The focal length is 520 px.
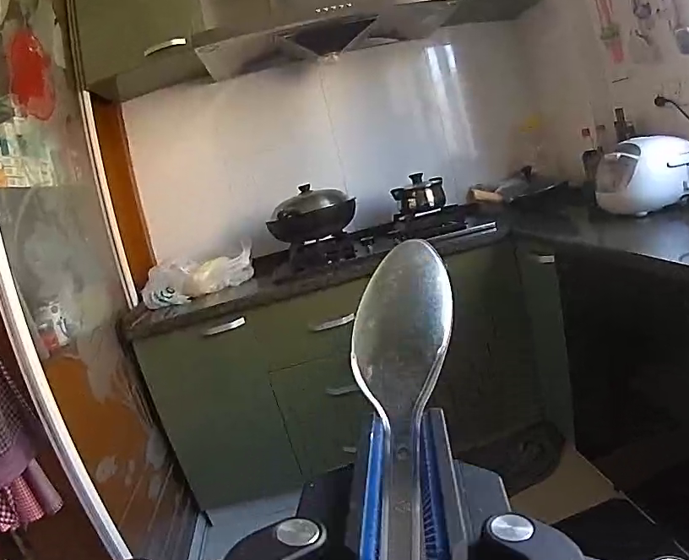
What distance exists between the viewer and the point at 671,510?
985mm

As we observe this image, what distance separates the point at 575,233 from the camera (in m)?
1.277

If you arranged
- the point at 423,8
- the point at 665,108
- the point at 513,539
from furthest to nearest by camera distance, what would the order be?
the point at 423,8 → the point at 665,108 → the point at 513,539

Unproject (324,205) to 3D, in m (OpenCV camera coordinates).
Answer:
(-0.068, -0.249, 1.734)

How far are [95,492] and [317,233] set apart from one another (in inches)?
42.85

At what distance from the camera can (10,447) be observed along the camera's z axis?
3.223 feet

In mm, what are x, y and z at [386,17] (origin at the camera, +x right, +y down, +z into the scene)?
(129, -925, 1663)

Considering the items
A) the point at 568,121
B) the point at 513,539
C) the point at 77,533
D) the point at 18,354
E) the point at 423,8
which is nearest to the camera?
the point at 513,539

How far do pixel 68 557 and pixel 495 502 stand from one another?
1455mm

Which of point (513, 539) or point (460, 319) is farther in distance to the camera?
point (460, 319)

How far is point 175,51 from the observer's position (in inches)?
62.08

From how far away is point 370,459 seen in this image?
102 mm

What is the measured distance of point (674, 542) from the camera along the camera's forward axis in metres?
0.988

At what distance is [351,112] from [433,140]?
35.8 centimetres

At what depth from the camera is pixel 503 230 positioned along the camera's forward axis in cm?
161.5

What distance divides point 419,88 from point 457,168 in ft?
1.237

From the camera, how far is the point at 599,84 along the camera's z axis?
1650mm

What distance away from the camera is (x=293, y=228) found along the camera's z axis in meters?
1.746

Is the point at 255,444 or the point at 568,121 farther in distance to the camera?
the point at 568,121

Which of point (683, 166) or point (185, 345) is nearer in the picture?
point (683, 166)

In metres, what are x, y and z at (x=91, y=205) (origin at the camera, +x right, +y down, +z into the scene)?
(-0.845, -0.252, 1.578)

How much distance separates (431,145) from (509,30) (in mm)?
671

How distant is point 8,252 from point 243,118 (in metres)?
1.204
